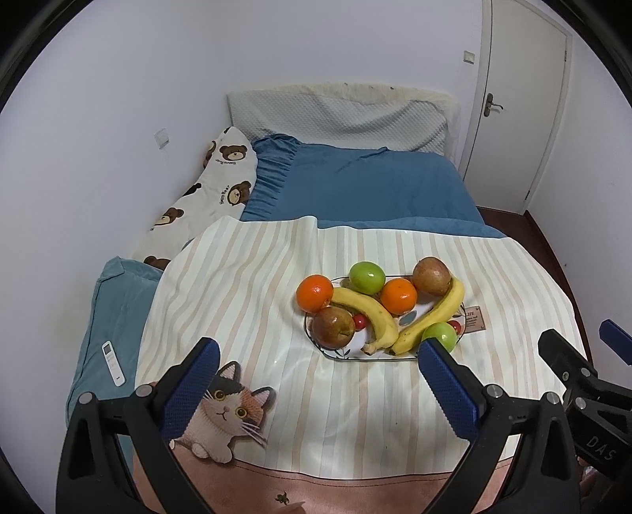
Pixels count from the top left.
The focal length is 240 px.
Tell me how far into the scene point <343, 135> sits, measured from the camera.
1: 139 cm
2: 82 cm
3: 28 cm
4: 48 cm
1: 139 cm
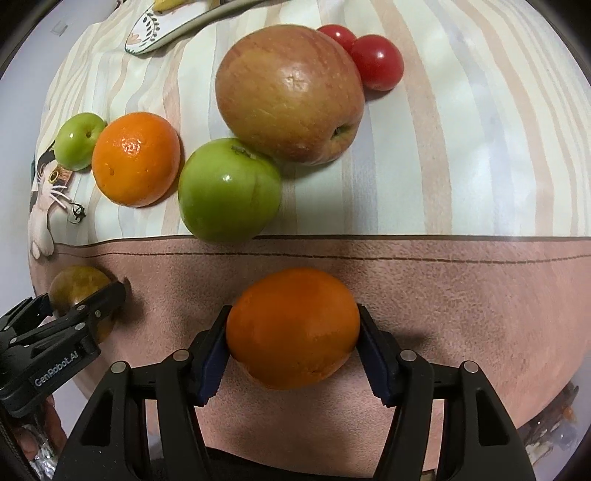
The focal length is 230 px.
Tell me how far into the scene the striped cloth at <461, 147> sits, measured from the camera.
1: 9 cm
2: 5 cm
1: 9 cm
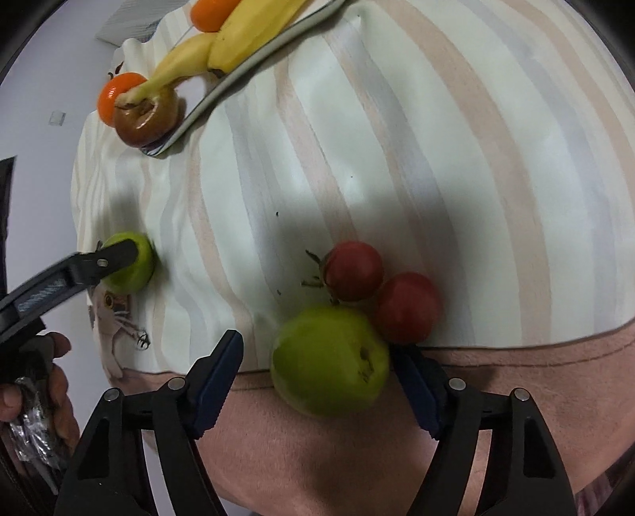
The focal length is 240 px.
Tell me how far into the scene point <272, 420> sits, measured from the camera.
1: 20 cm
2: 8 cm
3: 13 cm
3: 13 cm
